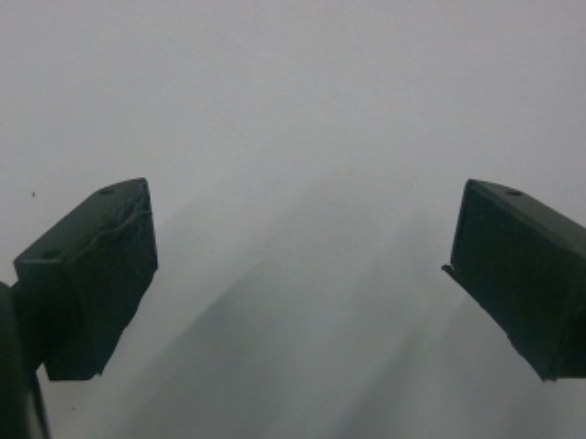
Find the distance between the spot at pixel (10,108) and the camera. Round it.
~0.17 m
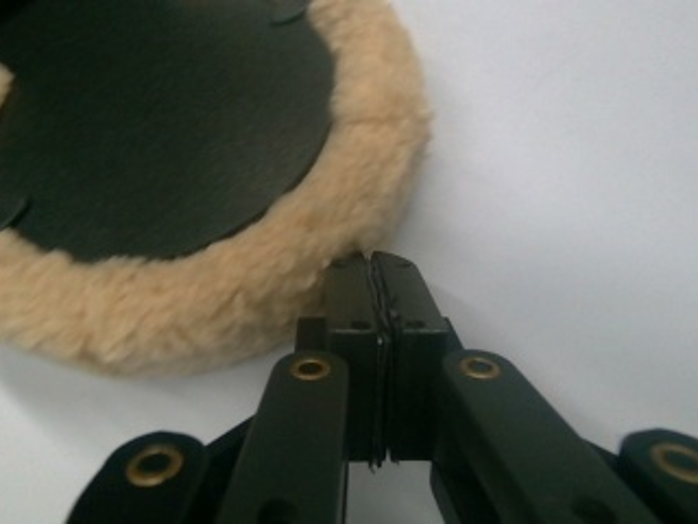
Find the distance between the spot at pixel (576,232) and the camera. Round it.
~0.12 m
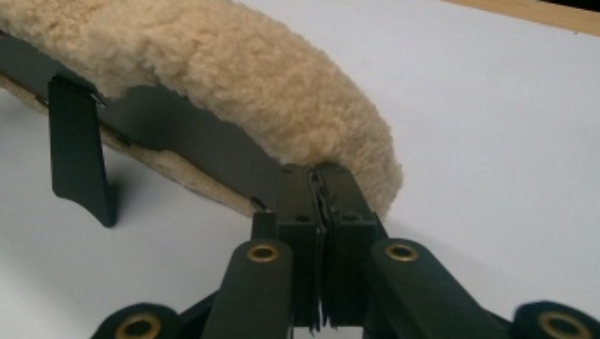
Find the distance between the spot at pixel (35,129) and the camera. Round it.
~0.25 m
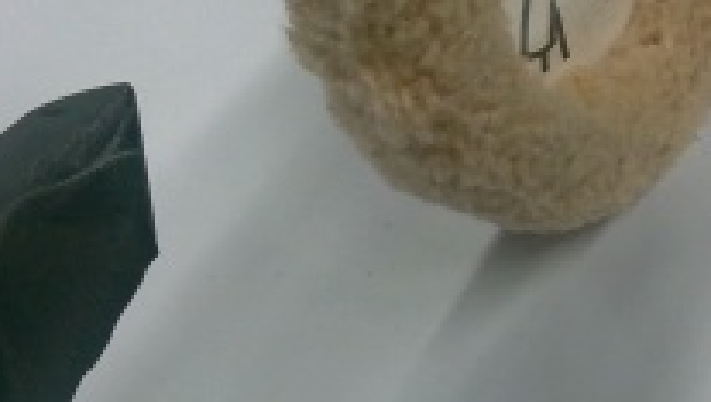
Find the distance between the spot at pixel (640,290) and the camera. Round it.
~0.15 m
